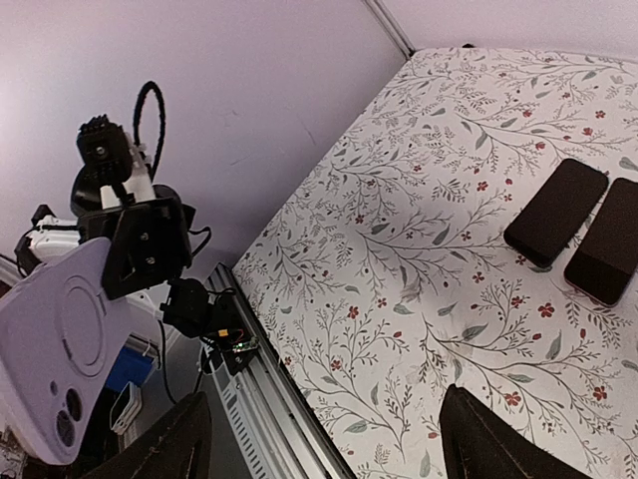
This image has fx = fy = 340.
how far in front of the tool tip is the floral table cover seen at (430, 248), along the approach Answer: ~323 mm
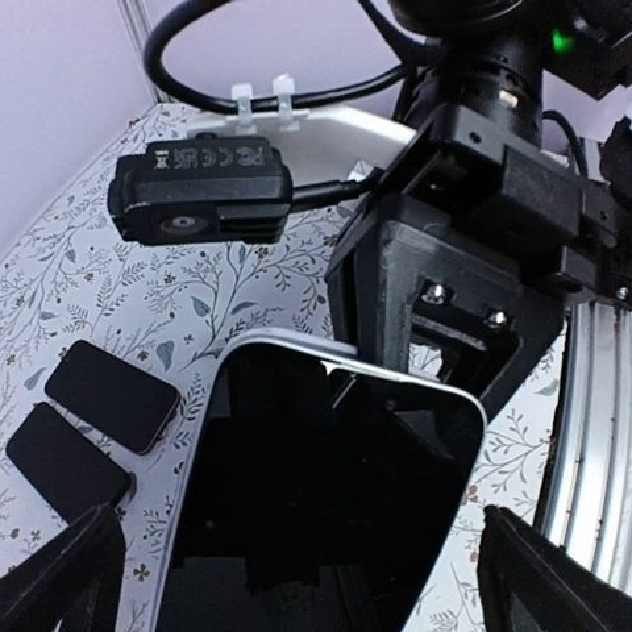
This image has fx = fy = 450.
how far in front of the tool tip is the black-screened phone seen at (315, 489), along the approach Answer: ~12 mm
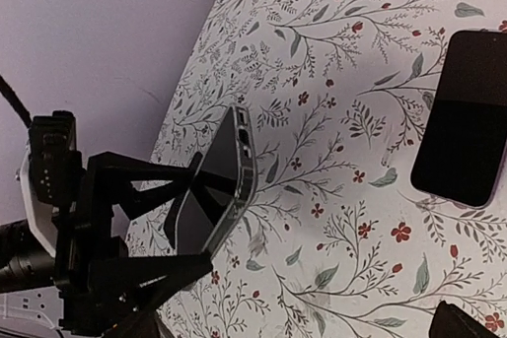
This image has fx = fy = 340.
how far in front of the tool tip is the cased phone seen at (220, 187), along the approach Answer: ~115 mm
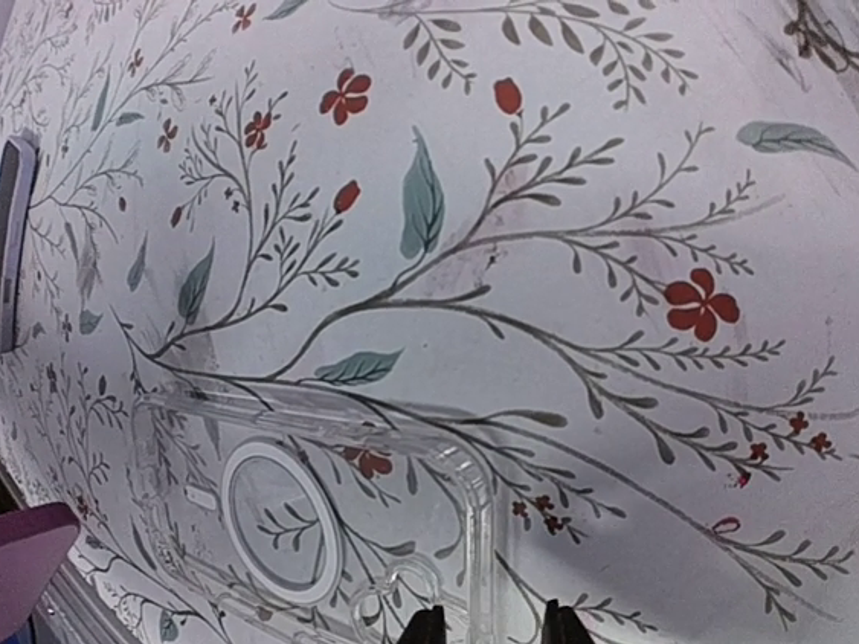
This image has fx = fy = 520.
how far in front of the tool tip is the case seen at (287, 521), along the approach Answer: ~53 mm
